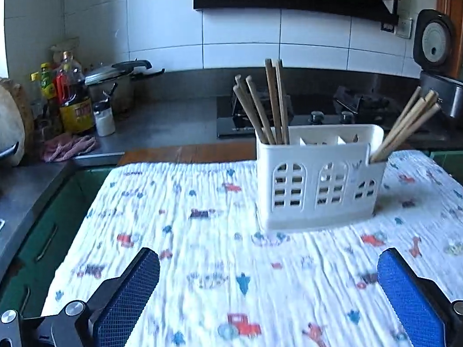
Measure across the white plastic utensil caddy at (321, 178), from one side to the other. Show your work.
Real span ≈ 15.6 cm
Edge pixels: (319, 125), (323, 227)
Apparent span = sqrt((323 - 319)^2 + (227 - 125)^2) = 102 px
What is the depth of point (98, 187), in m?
0.691
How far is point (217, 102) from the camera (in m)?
1.026
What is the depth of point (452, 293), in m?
0.283
